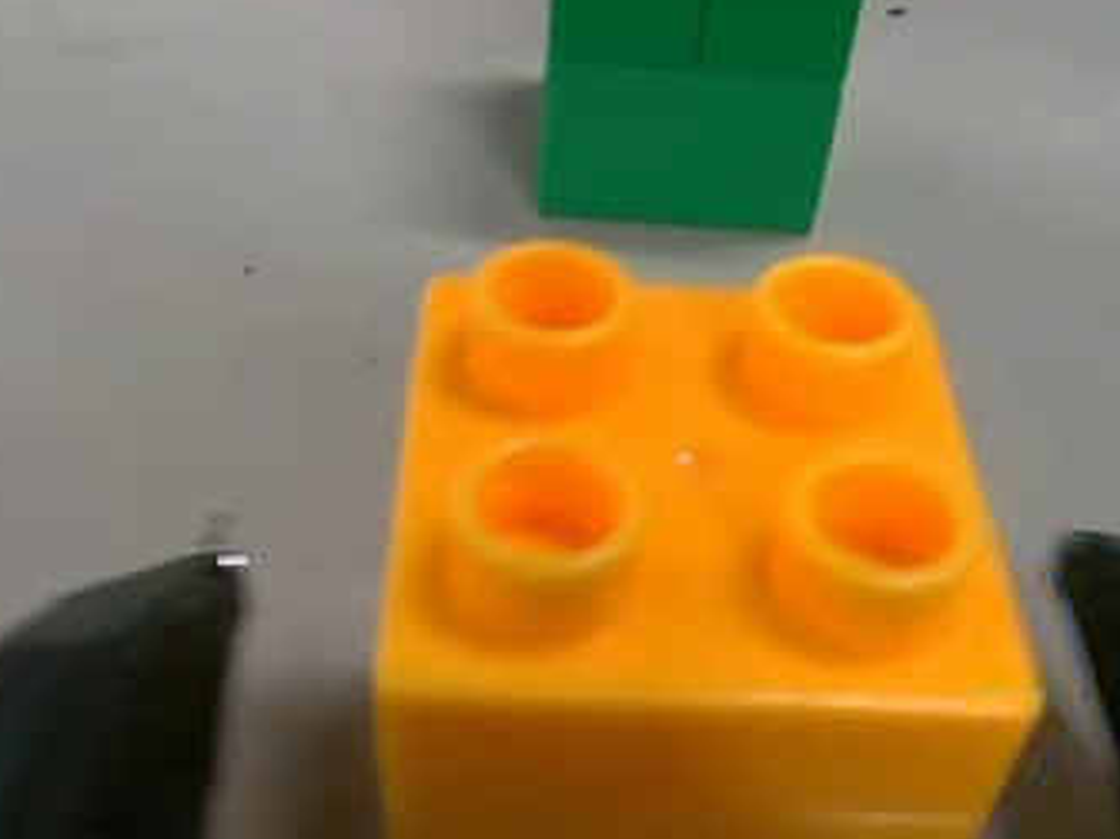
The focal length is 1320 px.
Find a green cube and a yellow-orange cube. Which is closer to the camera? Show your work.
Green cube: pixel (646, 142), depth ~ 13.7 cm
Yellow-orange cube: pixel (713, 686), depth ~ 6.5 cm
Comparison: 6.5 < 13.7
Answer: yellow-orange cube
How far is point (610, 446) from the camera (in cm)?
7.7
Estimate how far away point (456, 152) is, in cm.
14.9
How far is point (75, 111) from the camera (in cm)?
15.2
